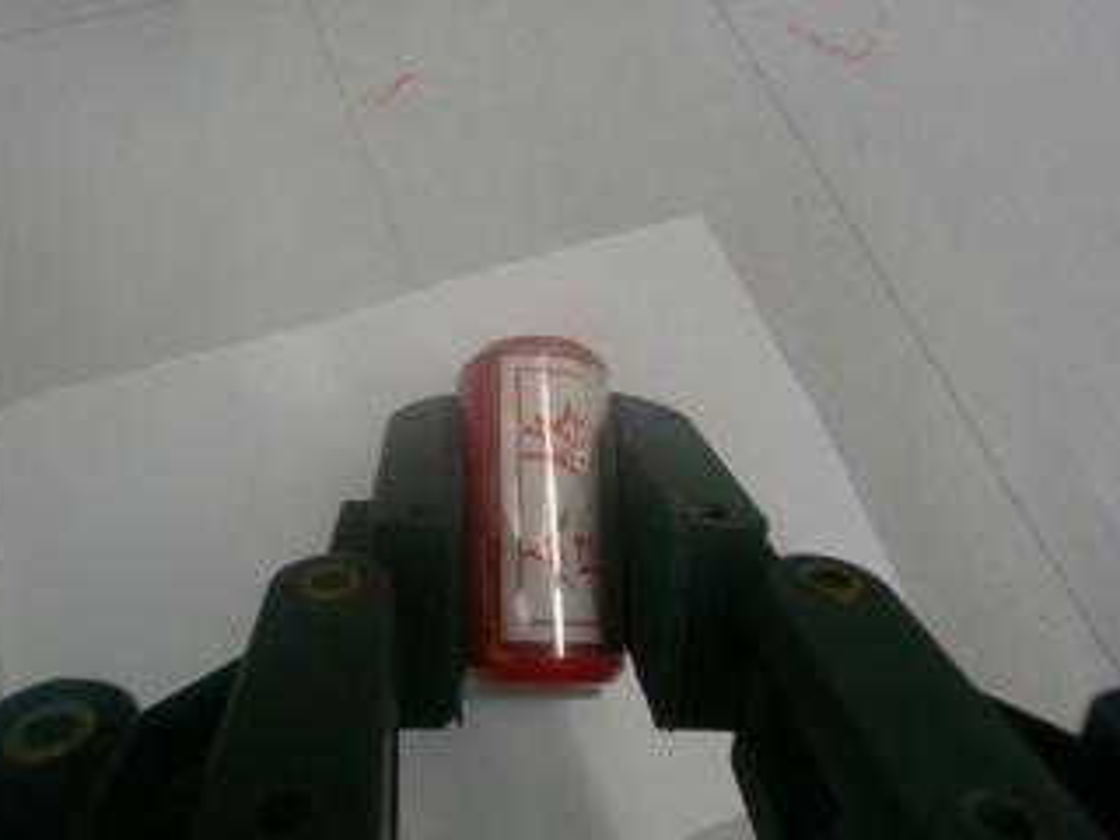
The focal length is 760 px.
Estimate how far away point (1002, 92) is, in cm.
17.3
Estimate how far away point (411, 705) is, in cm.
7.8
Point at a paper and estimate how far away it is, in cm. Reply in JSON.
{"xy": [169, 477], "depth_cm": 13.3}
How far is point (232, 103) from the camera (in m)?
0.16
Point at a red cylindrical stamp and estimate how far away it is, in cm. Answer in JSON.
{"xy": [540, 617], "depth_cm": 8.7}
